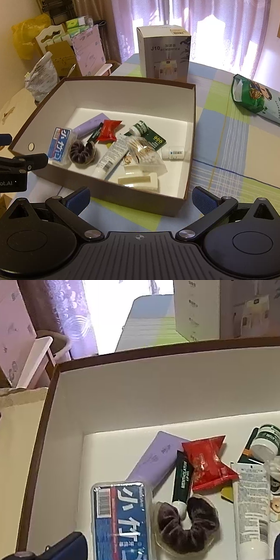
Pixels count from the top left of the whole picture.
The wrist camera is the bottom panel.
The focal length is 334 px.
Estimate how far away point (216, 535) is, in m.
0.327
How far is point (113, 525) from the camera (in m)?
0.291
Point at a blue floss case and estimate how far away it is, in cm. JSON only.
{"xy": [121, 527], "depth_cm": 29.0}
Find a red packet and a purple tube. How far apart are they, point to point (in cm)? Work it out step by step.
Red packet: pixel (209, 464), depth ≈ 35.2 cm
Purple tube: pixel (159, 457), depth ≈ 37.1 cm
Difference across the image ≈ 5.4 cm
Depth difference = 37.1 − 35.2 = 1.9 cm
Total distance = √(difference across the image² + depth difference²) = √(5.4² + 1.9²) = 5.7 cm
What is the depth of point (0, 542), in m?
0.629
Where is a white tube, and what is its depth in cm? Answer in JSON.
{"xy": [251, 515], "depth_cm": 31.3}
